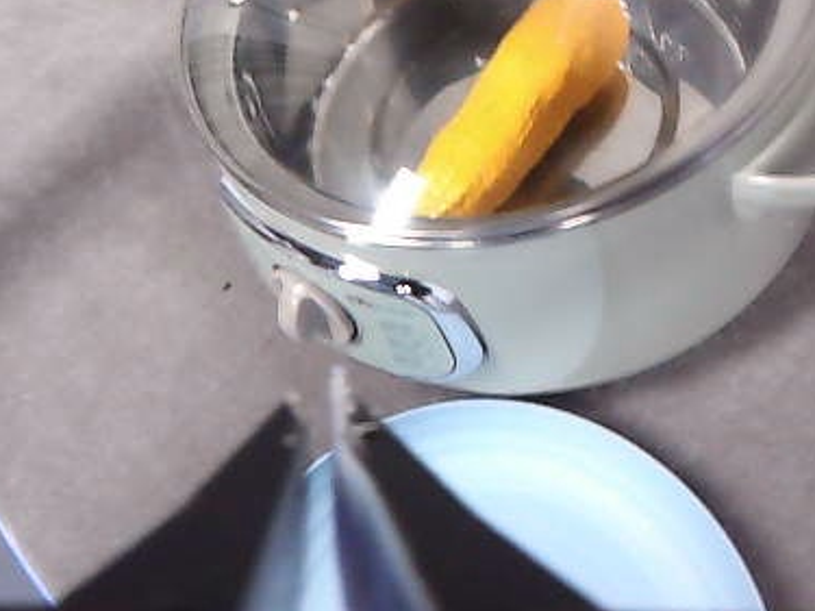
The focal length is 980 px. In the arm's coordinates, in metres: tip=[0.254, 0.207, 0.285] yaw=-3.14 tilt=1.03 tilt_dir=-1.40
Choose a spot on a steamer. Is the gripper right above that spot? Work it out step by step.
Steamer: pixel (587, 301)
Where the gripper would land: below the image
Gap right in the image ≈ 0.045 m
Gap up in the image ≈ 0.120 m
Image right, in the arm's axes = (cos(yaw), sin(yaw)) = (cos(-3.14), sin(-3.14)) = (-1.000, -0.002)
Image up, in the arm's axes = (-sin(yaw), cos(yaw)) = (0.002, -1.000)
Move = gap right × image right + gap up × image up = 0.045 × (-1.000, -0.002) + 0.120 × (0.002, -1.000) = (-0.045, -0.120) m
Target = tip + move = (0.254, 0.207) + (-0.045, -0.120) = (0.209, 0.087) m
Length of the move = √((-0.045)² + (-0.120)²) = 0.128 m
Lined up (within 0.02 m)? 0.128 ≥ 0.02, so no
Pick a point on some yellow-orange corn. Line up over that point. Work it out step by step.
Yellow-orange corn: pixel (520, 101)
Where the gripper would land: below the image
Gap right in the image ≈ 0.034 m
Gap up in the image ≈ 0.214 m
Image right, in the arm's axes = (cos(yaw), sin(yaw)) = (cos(-3.14), sin(-3.14)) = (-1.000, -0.002)
Image up, in the arm's axes = (-sin(yaw), cos(yaw)) = (0.002, -1.000)
Move = gap right × image right + gap up × image up = 0.034 × (-1.000, -0.002) + 0.214 × (0.002, -1.000) = (-0.034, -0.214) m
Target = tip + move = (0.254, 0.207) + (-0.034, -0.214) = (0.220, -0.007) m
Length of the move = √((-0.034)² + (-0.214)²) = 0.217 m
Already lined up (within 0.02 m)? 0.217 ≥ 0.02, so no
